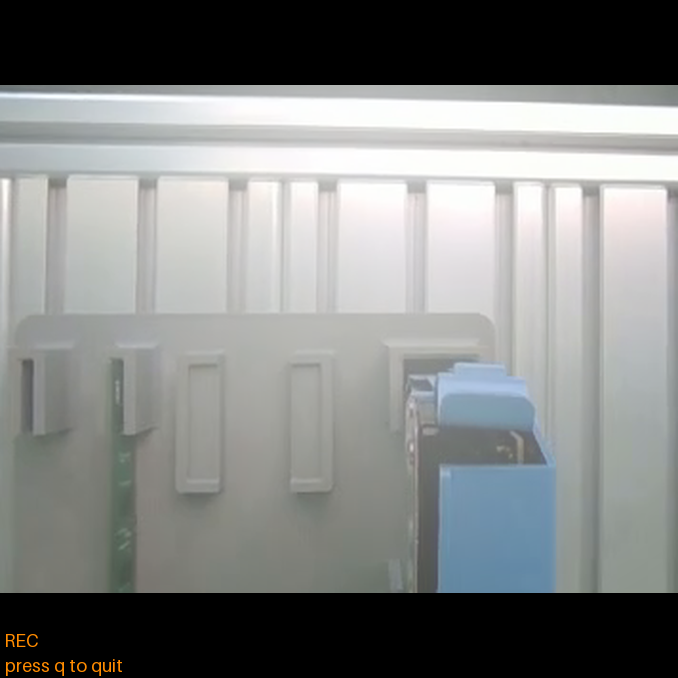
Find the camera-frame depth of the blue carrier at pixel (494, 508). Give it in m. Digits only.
0.121
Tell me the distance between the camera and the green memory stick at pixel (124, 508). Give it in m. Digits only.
0.319
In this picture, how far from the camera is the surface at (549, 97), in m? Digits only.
1.140
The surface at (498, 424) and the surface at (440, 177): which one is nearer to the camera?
surface at (498, 424)
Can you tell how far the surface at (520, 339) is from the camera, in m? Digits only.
0.332
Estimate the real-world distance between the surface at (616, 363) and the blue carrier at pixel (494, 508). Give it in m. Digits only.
0.233
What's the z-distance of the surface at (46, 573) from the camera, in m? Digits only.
0.333
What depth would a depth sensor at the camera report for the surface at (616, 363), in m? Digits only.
0.331
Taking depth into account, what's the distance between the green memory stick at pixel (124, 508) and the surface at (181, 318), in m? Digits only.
0.082
